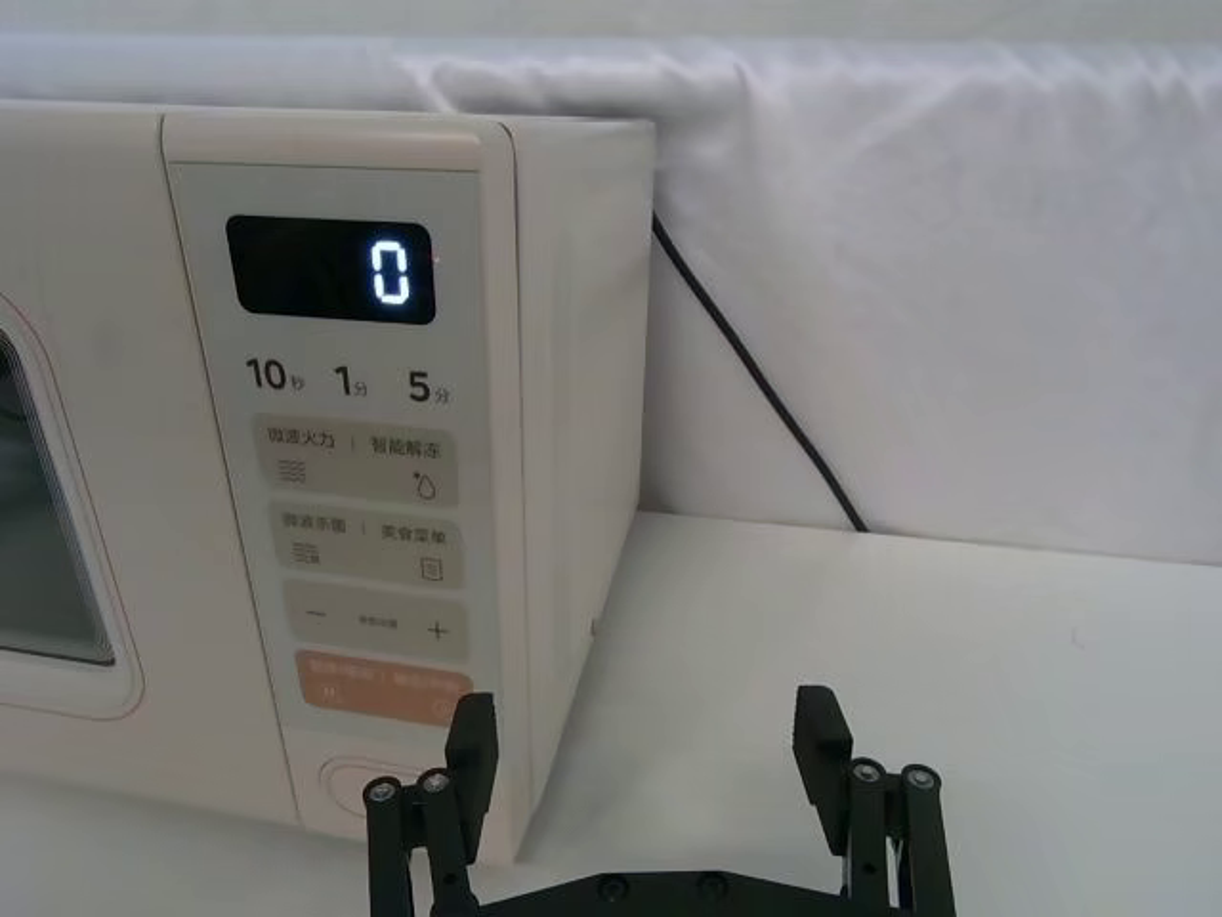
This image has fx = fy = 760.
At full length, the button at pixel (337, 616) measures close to 5 centimetres.
